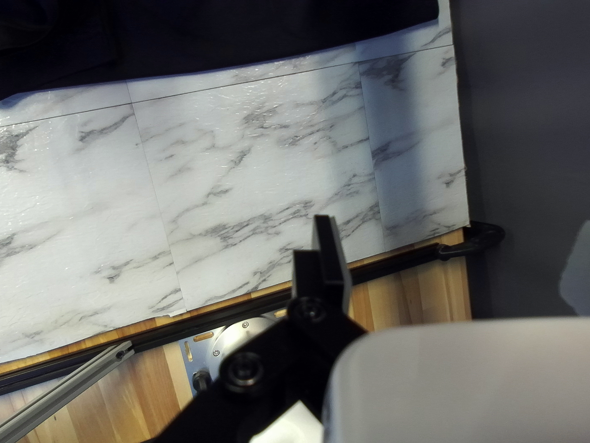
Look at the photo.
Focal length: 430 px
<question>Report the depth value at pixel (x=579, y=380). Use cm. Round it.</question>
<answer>7cm</answer>
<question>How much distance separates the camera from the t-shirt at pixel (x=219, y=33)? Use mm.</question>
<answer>526mm</answer>
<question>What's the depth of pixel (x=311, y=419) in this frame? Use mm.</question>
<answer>380mm</answer>
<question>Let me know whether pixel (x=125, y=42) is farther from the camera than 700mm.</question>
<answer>no</answer>
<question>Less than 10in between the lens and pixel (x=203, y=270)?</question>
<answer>no</answer>
